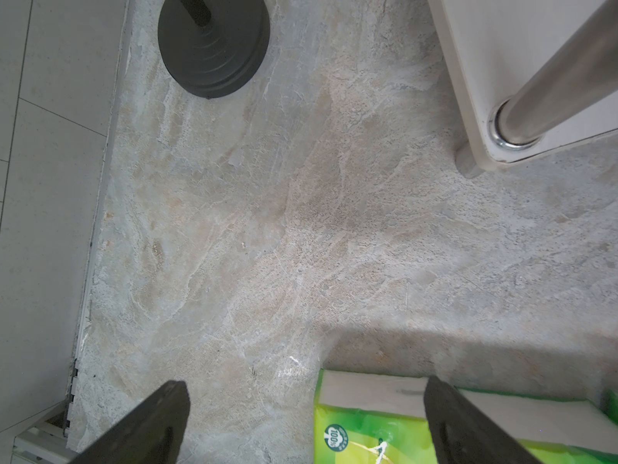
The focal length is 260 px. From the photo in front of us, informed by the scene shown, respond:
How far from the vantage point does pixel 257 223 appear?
0.25m

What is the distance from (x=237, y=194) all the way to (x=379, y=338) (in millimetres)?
180

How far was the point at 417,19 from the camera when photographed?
0.751 feet

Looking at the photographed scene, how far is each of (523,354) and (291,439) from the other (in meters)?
0.21

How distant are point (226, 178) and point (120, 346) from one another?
0.656 ft

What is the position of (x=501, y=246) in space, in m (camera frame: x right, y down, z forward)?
(0.154, 0.011, 0.208)

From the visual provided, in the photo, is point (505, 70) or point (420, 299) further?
point (420, 299)

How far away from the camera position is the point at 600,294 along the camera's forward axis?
7.64 inches

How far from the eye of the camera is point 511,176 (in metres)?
0.21

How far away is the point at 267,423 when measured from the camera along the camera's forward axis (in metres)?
0.24

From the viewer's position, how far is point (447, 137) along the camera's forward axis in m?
0.22

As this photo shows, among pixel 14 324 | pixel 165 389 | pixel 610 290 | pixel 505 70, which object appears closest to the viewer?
pixel 165 389

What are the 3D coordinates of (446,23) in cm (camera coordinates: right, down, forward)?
(8.5, -12.0, 16.4)

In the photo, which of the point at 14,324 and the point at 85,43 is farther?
the point at 85,43

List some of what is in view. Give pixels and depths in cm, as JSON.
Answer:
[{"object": "green box", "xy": [368, 422], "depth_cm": 16.1}, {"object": "black stand", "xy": [214, 48], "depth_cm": 24.3}]

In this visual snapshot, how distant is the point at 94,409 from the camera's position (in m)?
0.27

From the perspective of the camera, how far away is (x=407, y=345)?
21.8cm

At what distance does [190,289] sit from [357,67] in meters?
0.25
